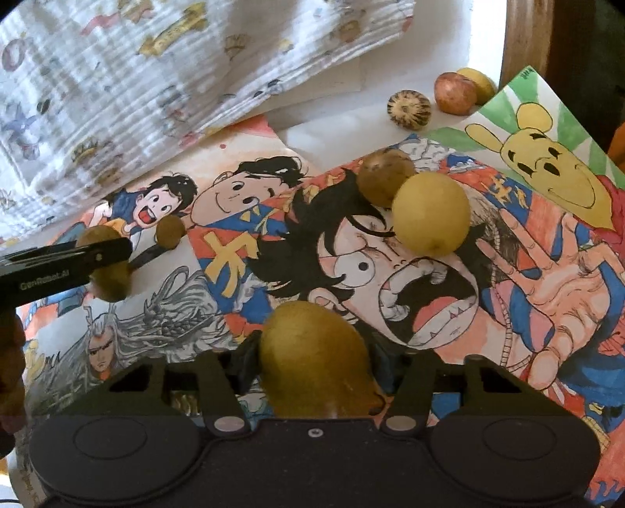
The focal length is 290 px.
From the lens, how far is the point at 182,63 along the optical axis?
199 mm

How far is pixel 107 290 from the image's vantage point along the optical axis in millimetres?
183

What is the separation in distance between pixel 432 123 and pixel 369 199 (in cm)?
18.3

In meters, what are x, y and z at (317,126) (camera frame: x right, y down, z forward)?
(0.002, -0.176, 0.327)

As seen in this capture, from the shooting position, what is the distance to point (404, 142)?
0.29 m

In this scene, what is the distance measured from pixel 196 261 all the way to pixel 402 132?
259 mm

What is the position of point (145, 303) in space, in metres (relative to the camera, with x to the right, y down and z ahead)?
(-0.130, 0.026, 0.197)

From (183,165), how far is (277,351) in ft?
0.91

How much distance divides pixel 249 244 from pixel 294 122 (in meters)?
0.20

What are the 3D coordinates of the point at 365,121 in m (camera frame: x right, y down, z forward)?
(0.061, -0.183, 0.323)

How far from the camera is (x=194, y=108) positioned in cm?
24.3

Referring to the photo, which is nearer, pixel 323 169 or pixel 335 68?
pixel 323 169

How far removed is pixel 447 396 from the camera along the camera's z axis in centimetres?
13.4

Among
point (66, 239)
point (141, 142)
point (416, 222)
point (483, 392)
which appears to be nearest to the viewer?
point (483, 392)

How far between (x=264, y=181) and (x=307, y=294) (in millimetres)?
136

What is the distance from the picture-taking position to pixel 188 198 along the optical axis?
10.79 inches

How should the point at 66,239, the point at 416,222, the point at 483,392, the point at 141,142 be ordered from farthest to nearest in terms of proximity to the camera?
the point at 66,239 > the point at 141,142 > the point at 416,222 > the point at 483,392

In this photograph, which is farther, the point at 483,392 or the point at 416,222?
the point at 416,222

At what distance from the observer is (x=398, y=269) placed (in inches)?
7.68

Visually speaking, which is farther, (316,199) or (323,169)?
(323,169)

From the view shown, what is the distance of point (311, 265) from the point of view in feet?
0.67

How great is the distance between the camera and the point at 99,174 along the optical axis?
234mm

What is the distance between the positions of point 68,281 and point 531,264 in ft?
1.00
